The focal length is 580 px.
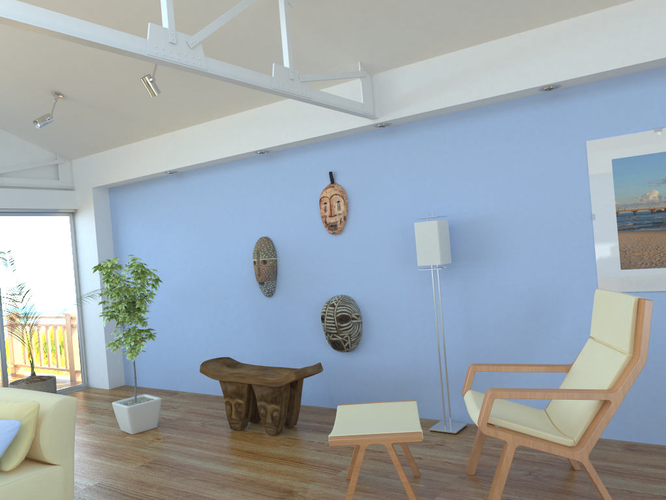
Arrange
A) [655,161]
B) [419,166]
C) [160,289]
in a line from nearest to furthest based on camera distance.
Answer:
[655,161] < [419,166] < [160,289]

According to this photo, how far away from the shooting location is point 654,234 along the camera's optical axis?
3.37m

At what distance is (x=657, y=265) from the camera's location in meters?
3.37

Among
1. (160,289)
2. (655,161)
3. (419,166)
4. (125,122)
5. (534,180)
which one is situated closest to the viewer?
(655,161)

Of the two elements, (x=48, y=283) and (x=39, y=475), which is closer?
(x=39, y=475)

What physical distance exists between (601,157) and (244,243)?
10.0 ft

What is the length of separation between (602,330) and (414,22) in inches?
83.8

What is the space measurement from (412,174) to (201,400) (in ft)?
9.61

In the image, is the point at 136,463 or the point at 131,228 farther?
the point at 131,228

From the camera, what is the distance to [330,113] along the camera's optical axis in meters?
4.41

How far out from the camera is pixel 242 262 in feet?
17.4

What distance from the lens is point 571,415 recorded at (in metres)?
2.86

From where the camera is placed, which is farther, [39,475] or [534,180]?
[534,180]

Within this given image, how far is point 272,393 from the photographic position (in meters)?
4.17

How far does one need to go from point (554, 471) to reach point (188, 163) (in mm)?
3928

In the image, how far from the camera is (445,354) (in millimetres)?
4050

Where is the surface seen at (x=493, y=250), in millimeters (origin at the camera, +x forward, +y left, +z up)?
(3936, -1098, -7)

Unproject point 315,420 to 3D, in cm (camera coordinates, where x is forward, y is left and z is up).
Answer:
(449, 13, -133)

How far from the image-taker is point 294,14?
145 inches

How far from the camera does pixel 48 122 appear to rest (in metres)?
5.01

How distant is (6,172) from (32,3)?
101 inches

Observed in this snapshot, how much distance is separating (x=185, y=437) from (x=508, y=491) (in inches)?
96.1

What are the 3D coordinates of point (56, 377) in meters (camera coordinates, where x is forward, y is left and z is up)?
(6.24, 2.99, -1.38)
